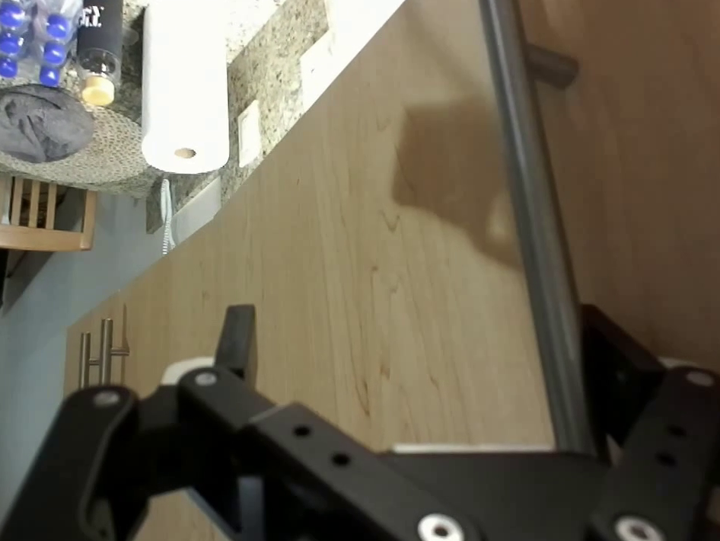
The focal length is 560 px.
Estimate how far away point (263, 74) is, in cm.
109.9
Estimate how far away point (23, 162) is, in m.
1.331
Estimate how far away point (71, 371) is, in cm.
83.6
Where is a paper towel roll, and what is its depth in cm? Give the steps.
Location: (186, 77)
Opposite edges: (142, 84), (227, 84)
Apparent size = 227 - 142 = 85 px
Actual size: about 15.3 cm
Depth = focal length * actual size / apparent size = 560 * 15.3 / 85 = 100.8 cm
